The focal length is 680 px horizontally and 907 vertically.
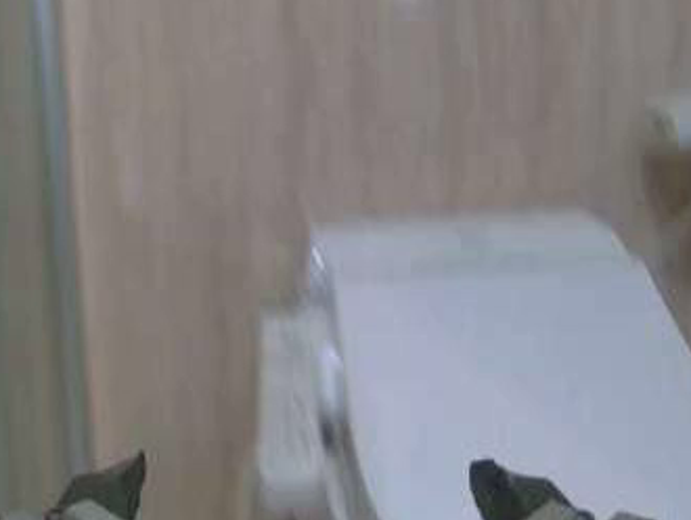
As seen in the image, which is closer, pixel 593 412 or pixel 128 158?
pixel 593 412

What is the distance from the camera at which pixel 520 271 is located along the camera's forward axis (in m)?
0.85

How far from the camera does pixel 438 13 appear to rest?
107.5 cm

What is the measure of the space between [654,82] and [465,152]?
31.4 cm

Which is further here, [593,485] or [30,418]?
[30,418]

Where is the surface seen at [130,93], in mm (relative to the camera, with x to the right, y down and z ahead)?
(-337, -195, 1040)

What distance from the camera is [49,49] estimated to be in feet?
3.25

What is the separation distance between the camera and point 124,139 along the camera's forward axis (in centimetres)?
105.2

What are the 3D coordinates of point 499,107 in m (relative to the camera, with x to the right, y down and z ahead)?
(0.242, -0.181, 1.114)

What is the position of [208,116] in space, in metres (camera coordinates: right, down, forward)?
(-0.218, -0.169, 1.060)

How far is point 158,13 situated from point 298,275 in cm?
37.9

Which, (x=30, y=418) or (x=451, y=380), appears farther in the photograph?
(x=30, y=418)

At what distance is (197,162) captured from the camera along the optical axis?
1.07 metres

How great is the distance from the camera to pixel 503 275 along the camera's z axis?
2.775 feet

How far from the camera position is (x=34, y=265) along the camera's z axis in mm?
1013

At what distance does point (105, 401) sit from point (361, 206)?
0.49 metres

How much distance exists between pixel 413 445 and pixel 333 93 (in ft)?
1.74

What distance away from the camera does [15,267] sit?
39.16 inches

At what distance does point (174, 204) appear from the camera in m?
1.08

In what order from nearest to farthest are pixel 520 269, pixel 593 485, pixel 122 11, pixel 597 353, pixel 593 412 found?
pixel 593 485 → pixel 593 412 → pixel 597 353 → pixel 520 269 → pixel 122 11

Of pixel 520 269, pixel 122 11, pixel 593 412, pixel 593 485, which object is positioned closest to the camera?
pixel 593 485

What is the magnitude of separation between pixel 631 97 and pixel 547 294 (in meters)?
0.45

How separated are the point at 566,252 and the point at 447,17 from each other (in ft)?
1.18
